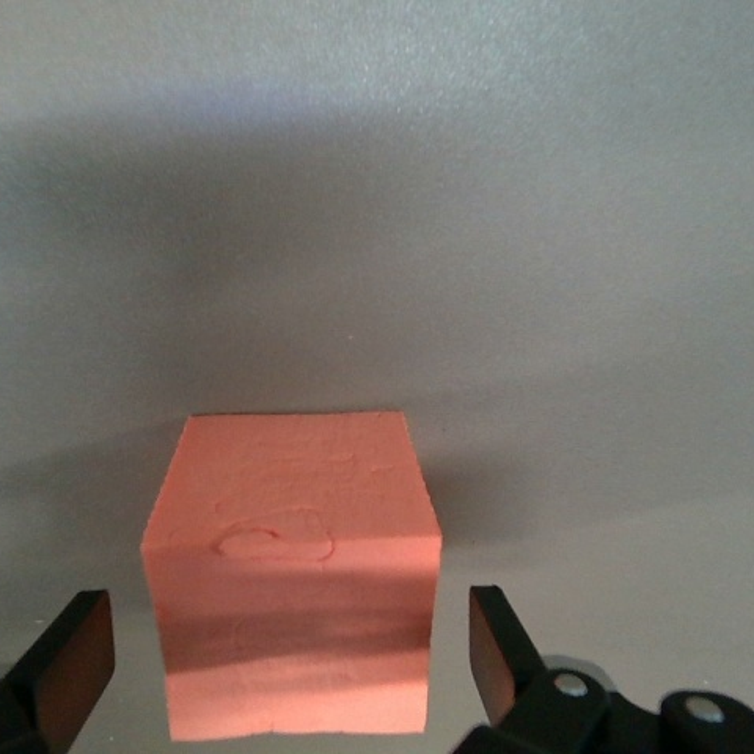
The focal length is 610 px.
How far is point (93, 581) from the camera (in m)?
0.196
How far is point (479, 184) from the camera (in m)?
0.151
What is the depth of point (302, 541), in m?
0.125
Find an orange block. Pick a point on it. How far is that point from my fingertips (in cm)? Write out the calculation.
Where the fingertips would meet: at (292, 600), depth ≈ 16.4 cm
Orange block: at (291, 541), depth ≈ 12.5 cm
Forward = object depth - fingertip depth = 12.5 - 16.4 = -3.9 cm
Right of the fingertips ≈ 0.2 cm
Down from the fingertips ≈ -2.7 cm
Straight-line distance = √(forward² + right² + down²) = √((-3.9)² + 0.2² + (-2.7)²) = 4.7 cm
